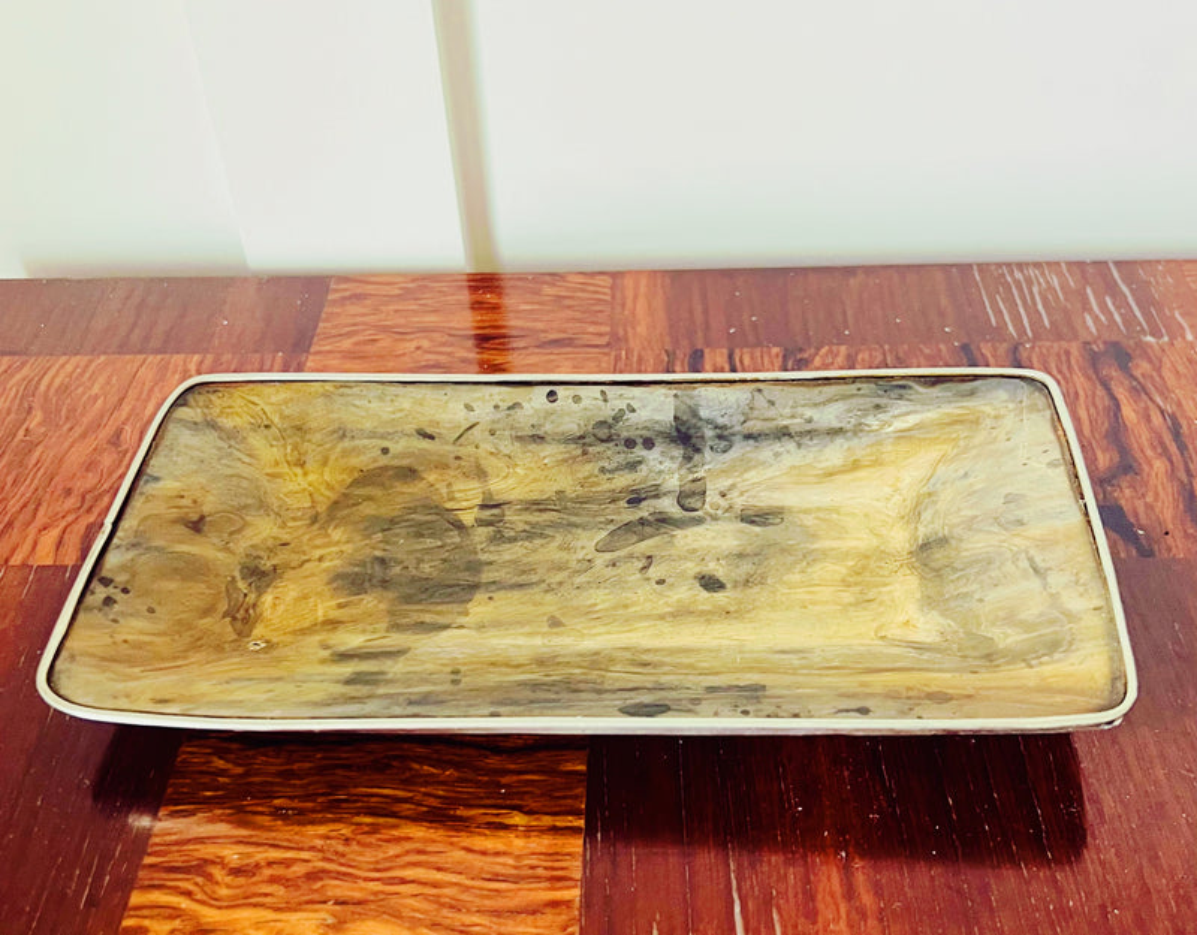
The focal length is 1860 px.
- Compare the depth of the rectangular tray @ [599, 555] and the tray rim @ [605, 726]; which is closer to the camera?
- The tray rim
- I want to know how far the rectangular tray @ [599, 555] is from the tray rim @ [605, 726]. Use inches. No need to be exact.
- 4 in
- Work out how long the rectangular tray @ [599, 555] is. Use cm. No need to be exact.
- 32 cm
